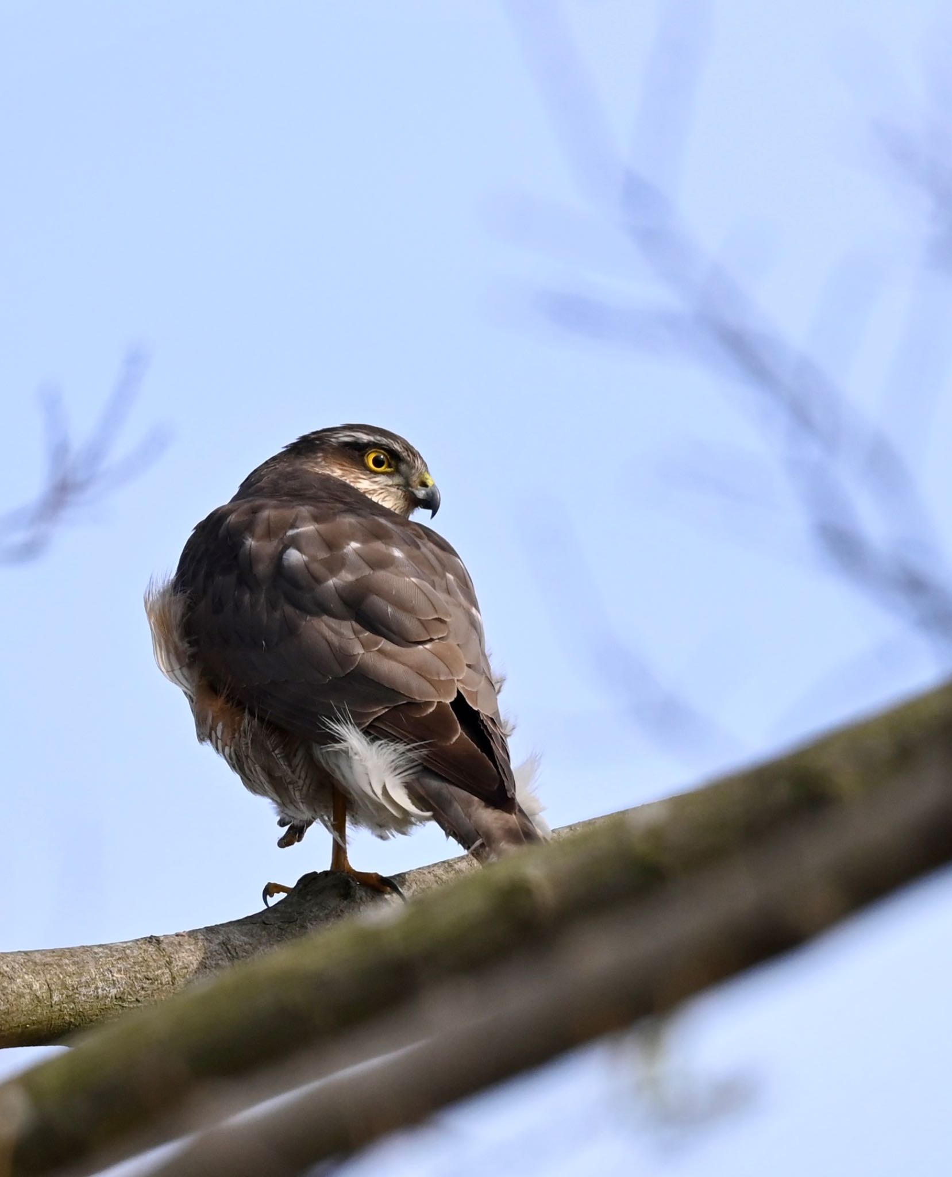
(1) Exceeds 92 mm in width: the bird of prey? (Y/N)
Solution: Y
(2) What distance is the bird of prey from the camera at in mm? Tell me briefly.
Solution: 941 mm from the camera.
